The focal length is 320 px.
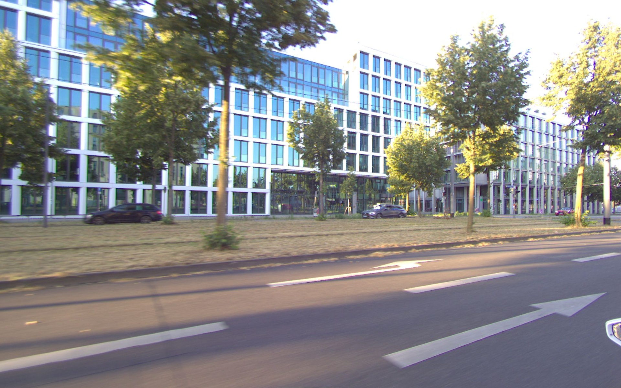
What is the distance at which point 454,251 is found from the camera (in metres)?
8.94

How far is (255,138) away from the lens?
146 ft

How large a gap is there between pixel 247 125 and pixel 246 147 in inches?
113

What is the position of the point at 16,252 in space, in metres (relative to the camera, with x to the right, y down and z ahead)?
(-7.36, 1.33, 7.93)

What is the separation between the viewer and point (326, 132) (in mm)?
21488

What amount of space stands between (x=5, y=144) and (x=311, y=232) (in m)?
22.2

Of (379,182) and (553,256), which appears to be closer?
(553,256)

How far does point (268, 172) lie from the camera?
1794 inches

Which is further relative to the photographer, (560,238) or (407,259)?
(560,238)

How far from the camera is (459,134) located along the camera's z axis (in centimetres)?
1208

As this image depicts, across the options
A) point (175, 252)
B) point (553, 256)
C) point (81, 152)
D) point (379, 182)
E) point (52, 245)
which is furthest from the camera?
point (379, 182)

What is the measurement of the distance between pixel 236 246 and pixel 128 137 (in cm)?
1210

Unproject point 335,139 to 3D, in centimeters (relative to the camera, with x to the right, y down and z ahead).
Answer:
(161, -398, 2303)

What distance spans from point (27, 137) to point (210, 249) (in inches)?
873

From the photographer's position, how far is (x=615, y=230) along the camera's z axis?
1566 centimetres

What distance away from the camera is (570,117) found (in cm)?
1809

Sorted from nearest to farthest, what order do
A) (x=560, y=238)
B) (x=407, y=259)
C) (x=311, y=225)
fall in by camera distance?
(x=407, y=259)
(x=560, y=238)
(x=311, y=225)

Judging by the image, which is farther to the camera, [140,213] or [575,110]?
[140,213]

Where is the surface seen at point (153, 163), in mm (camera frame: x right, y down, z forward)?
(-12420, -2442, 24832)

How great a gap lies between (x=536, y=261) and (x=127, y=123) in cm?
1903

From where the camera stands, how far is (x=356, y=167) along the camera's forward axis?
53689 millimetres

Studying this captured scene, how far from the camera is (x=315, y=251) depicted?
787 centimetres

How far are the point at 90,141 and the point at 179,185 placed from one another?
1022cm
